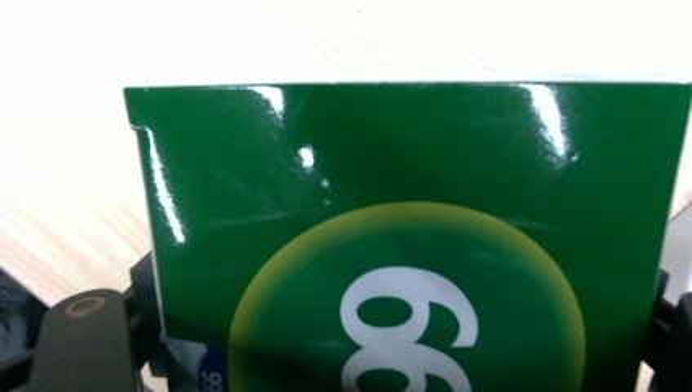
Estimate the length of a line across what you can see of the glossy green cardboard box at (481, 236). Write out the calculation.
Real span ≈ 6.7 cm
Endpoints: (152, 236), (663, 236)
Span in pixels = 663 − 152 = 511 px
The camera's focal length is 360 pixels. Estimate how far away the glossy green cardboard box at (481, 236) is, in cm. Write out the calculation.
Depth = focal length × real span / span in pixels = 360 × 6.7 / 511 = 4.7 cm
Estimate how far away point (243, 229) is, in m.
0.046
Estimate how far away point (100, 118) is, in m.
0.127
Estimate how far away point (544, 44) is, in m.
0.123
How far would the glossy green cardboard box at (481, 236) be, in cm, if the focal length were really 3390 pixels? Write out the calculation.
Depth = focal length × real span / span in pixels = 3390 × 6.7 / 511 = 44.4 cm
